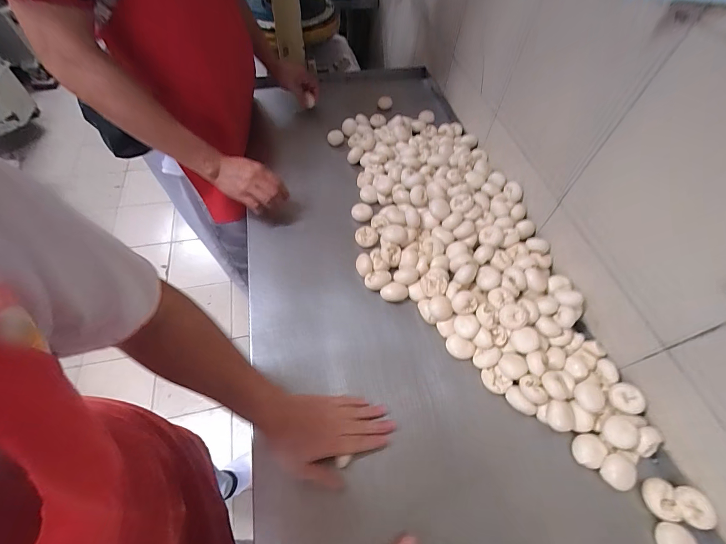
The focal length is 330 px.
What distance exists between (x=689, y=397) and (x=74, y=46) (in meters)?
1.051

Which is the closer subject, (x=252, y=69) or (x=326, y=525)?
(x=326, y=525)

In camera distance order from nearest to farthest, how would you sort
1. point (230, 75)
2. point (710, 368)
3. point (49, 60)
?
1. point (710, 368)
2. point (49, 60)
3. point (230, 75)

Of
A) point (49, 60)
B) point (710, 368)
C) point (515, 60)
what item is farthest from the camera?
point (515, 60)

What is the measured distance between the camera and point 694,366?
456 mm

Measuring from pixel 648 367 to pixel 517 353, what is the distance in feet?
0.614

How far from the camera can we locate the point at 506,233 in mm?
705

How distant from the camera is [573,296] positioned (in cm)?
60.9

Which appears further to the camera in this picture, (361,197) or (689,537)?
(361,197)

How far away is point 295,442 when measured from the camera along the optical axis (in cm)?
46.2

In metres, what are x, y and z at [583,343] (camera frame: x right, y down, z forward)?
(0.402, 0.130, 0.603)

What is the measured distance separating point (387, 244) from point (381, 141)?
367 millimetres

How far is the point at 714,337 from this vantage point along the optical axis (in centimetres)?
42.7

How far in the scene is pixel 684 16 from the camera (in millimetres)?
418

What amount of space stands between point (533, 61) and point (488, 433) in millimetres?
769

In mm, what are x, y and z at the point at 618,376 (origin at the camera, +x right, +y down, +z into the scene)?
(432, 177, 559)

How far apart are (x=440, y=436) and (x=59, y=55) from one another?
0.849 m

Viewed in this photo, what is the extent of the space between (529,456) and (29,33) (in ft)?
3.250

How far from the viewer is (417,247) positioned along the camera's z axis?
71.5 centimetres

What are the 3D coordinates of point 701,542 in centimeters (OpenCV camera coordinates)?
(46.9, 37.5, 45.8)

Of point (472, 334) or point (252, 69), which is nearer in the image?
point (472, 334)

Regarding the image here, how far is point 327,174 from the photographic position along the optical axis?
0.892 m

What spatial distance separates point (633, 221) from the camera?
1.889 feet
